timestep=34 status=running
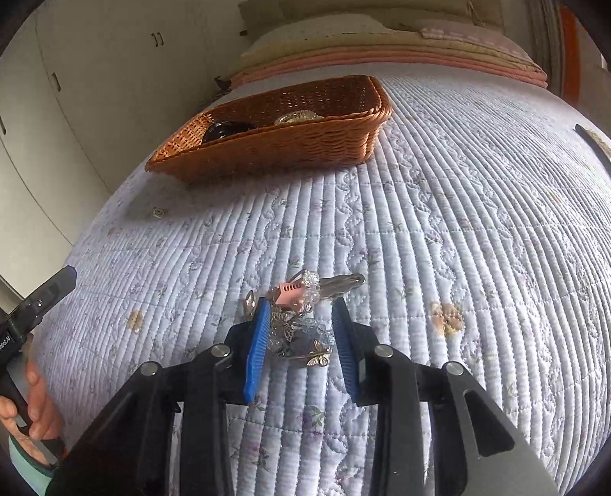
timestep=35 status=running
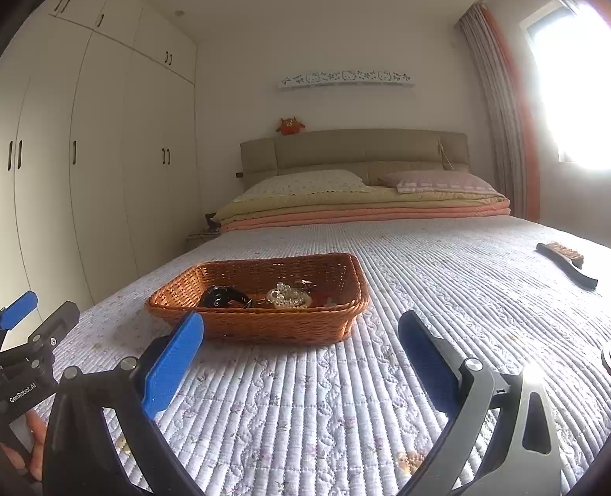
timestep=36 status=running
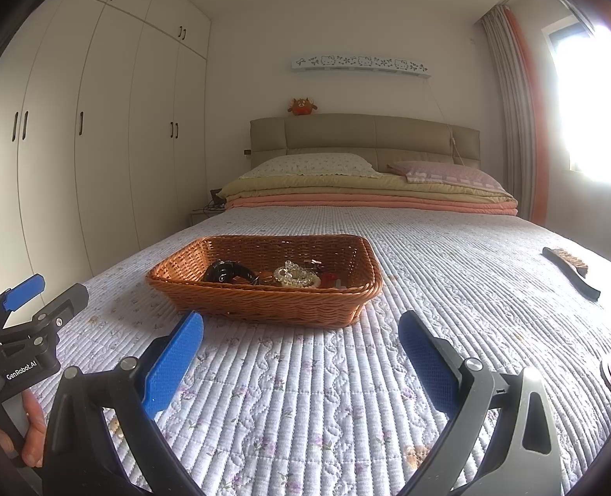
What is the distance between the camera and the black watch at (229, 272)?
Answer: 305 millimetres.
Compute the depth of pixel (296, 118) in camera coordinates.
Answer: 1634 millimetres.
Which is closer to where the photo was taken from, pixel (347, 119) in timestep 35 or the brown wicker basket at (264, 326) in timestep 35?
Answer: The brown wicker basket at (264, 326) in timestep 35.
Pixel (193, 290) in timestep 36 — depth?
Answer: 232 millimetres.
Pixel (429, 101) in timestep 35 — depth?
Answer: 1597 millimetres.
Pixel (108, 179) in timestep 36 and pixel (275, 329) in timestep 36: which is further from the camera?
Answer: Pixel (108, 179) in timestep 36.
